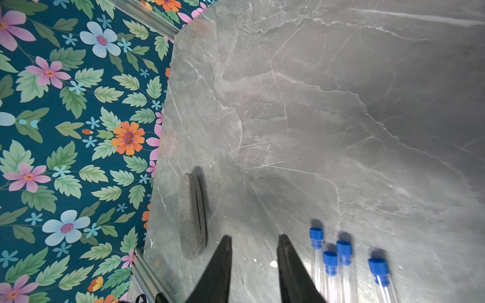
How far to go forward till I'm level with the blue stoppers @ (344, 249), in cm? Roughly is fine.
About 6 cm along the axis.
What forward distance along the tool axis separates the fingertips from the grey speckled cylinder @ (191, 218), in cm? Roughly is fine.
Looks like 18 cm.
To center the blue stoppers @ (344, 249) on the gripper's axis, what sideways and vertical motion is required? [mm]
Go 102 mm right and 88 mm down.
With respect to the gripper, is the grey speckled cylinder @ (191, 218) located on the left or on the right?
For the grey speckled cylinder @ (191, 218), it's left.
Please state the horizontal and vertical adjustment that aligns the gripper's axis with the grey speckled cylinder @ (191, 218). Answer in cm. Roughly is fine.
Go 12 cm left and 18 cm down.
